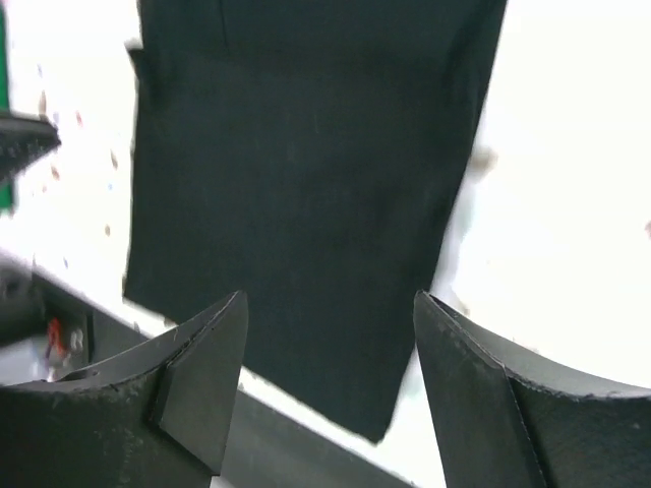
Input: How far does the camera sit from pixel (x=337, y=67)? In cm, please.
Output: 22.8 centimetres
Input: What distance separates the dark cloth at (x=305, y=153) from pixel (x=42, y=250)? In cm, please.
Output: 40.0 centimetres
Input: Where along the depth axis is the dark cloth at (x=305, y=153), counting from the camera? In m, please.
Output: 0.251 metres
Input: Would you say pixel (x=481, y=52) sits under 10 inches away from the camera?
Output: yes
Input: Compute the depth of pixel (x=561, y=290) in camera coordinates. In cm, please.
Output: 20.1 centimetres
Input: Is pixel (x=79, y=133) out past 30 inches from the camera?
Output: no
